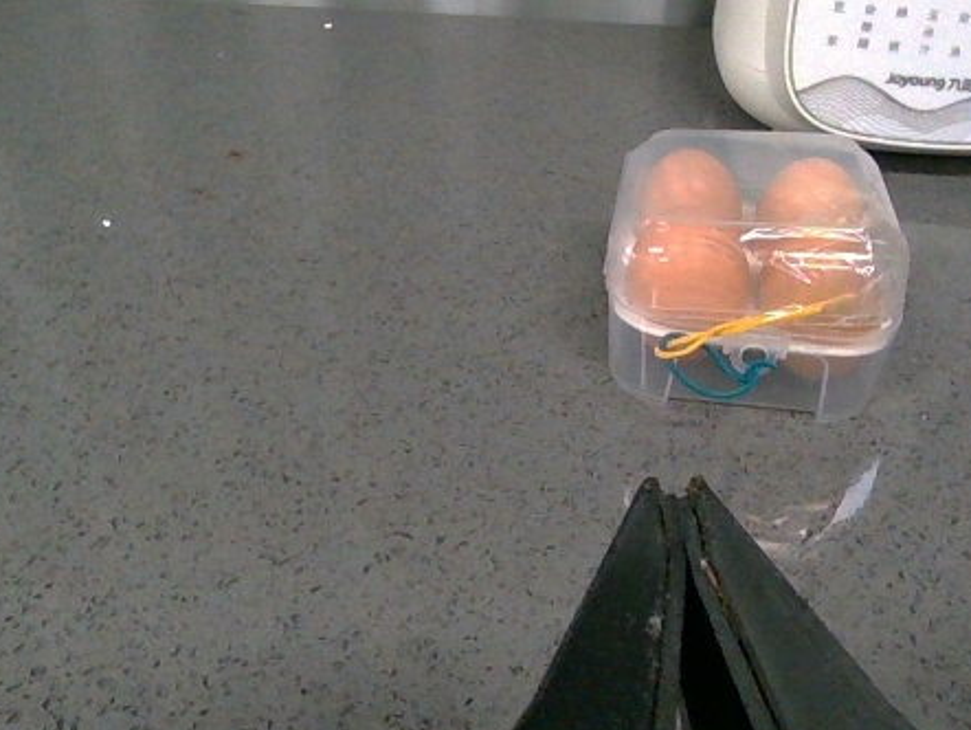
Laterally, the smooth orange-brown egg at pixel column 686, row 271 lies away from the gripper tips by 0.025 metres to the right.
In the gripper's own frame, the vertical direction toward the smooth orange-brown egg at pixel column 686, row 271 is down.
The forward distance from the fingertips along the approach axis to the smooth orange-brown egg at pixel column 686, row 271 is 0.177 metres.
